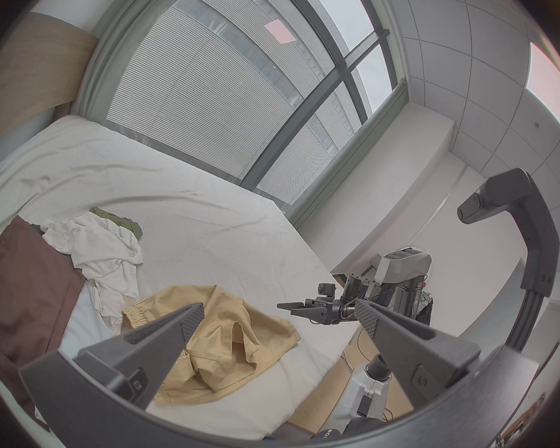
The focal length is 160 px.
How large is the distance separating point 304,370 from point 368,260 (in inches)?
91.71

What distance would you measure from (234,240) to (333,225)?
1691mm

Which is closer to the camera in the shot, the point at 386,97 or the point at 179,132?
the point at 179,132

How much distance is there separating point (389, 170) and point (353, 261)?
141.0cm

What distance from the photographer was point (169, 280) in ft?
1.23

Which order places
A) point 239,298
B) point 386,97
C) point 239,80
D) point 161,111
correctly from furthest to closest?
1. point 386,97
2. point 239,80
3. point 161,111
4. point 239,298

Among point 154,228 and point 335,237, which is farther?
point 335,237

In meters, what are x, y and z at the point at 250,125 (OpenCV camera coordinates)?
(-0.256, -0.870, 1.275)

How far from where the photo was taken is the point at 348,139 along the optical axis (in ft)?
6.25

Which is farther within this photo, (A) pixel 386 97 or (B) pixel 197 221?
(A) pixel 386 97

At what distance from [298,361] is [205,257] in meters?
0.48

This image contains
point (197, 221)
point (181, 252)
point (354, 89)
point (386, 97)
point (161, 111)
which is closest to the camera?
point (181, 252)

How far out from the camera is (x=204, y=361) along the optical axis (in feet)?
0.74

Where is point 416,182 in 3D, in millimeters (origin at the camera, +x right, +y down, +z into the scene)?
(1823, -551, 1728)

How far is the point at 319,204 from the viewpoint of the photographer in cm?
220.9

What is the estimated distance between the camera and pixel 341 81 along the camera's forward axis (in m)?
1.25

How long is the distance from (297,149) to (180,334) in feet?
5.84

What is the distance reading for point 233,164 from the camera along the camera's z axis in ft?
4.74

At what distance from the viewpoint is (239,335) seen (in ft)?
1.07

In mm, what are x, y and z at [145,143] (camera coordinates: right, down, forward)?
(-971, -583, 873)

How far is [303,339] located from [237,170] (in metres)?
1.47

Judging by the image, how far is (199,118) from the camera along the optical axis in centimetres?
100.8

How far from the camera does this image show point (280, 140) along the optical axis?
144.7 cm
